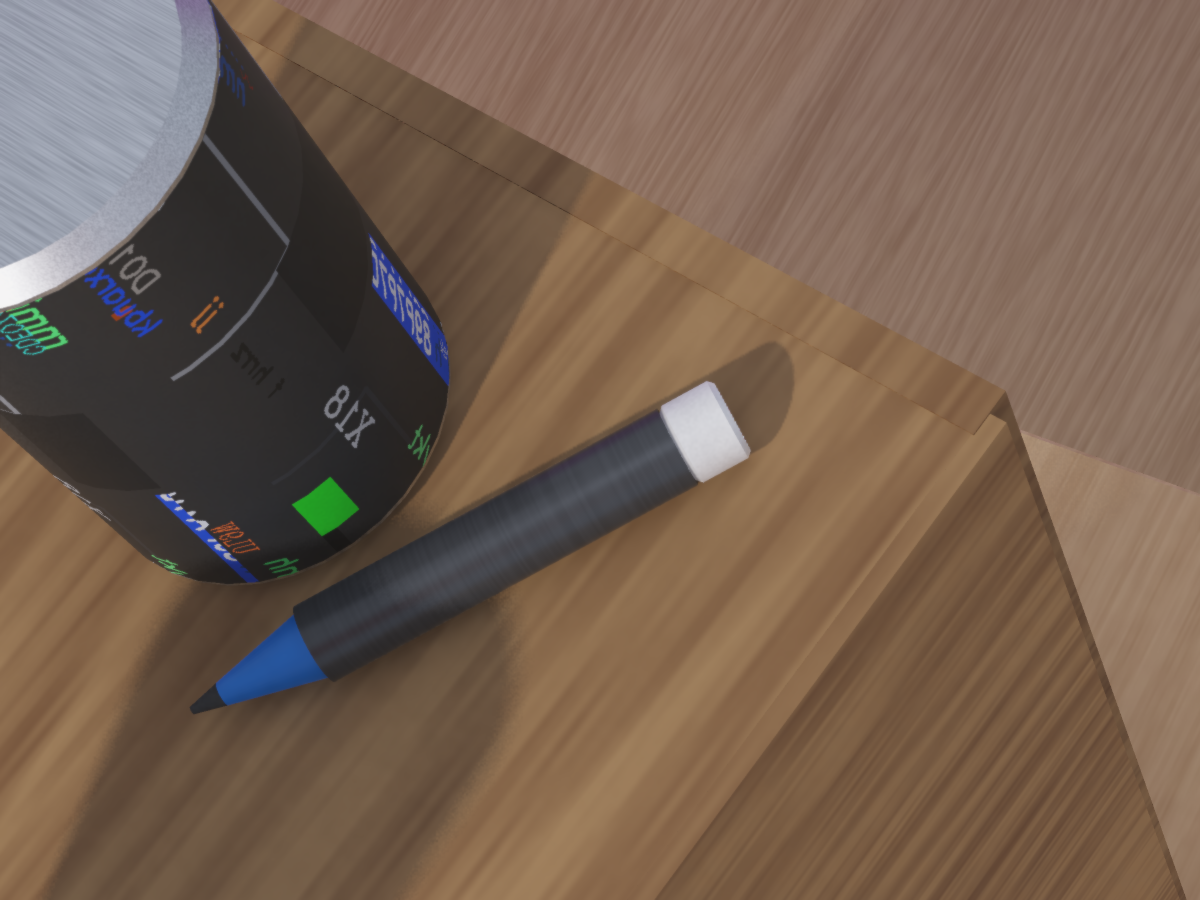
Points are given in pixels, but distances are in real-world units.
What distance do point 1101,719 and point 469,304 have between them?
6.94 inches

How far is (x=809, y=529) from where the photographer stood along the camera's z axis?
0.436 meters

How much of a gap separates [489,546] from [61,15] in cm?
11.7

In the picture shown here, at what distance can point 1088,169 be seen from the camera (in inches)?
76.50

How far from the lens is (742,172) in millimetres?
2043

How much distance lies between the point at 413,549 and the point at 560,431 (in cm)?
3.9

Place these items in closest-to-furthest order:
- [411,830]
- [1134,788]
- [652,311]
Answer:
[411,830], [652,311], [1134,788]

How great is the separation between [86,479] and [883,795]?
0.160 m

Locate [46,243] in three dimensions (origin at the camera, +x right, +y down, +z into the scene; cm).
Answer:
(-8.3, -3.1, 37.2)

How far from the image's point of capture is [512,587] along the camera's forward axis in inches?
17.67

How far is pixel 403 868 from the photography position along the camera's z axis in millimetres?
430

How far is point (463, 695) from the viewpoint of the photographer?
44.2cm

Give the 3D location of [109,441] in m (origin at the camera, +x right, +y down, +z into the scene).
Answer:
(-0.081, -0.001, 0.411)

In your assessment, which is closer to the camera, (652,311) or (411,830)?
(411,830)

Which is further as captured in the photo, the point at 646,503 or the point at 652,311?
the point at 652,311

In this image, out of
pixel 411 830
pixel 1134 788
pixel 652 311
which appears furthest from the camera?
pixel 1134 788

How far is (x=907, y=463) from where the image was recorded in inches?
17.15

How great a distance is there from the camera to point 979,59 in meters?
2.021

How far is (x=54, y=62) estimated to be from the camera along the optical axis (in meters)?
0.388

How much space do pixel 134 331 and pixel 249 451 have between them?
0.139ft

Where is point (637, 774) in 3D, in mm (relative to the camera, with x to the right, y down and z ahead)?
(6, 55, 425)

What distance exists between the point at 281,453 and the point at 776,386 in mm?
91
